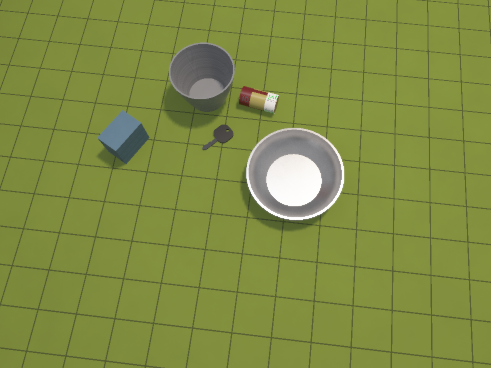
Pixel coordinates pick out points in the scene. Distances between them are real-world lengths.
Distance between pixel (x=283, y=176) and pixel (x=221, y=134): 103 mm
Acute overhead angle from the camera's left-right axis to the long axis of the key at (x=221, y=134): 40 deg
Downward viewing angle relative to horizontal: 71 deg
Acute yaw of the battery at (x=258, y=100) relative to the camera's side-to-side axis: 18 deg
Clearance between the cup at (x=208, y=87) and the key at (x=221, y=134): 23 mm
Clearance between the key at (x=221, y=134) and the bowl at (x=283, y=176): 47 mm
